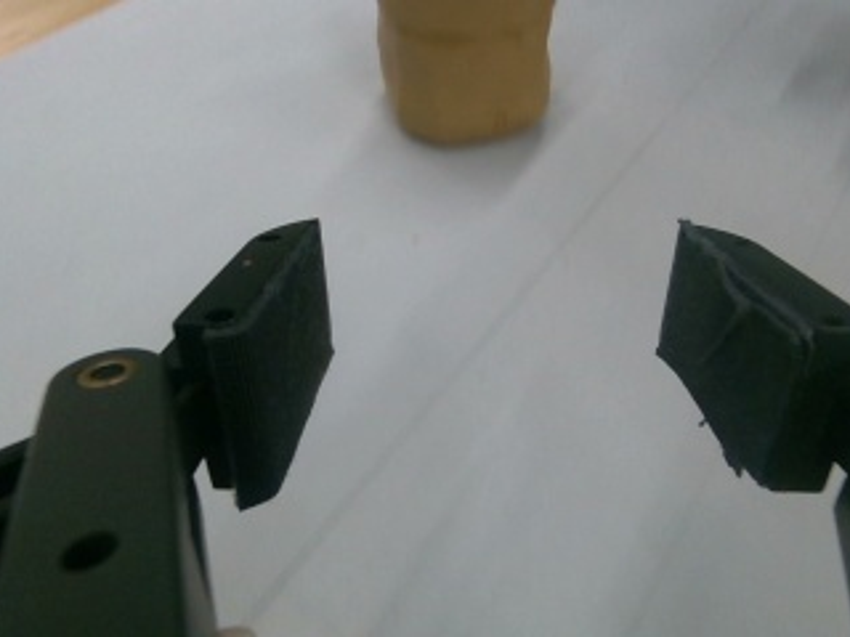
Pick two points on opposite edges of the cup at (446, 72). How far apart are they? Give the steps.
Actual size ≈ 7.5 cm
Edges: (383, 72), (548, 72)
Size in the image = 548 - 383 = 165 px
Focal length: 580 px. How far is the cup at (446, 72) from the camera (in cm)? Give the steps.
Distance from the camera = focal length × actual size / size in the image = 580 × 7.5 / 165 = 26.4 cm
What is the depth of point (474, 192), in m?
0.265
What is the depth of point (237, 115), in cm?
28.6
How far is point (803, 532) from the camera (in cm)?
18.8
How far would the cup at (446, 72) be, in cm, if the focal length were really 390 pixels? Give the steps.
Distance from the camera = focal length × actual size / size in the image = 390 × 7.5 / 165 = 17.7 cm
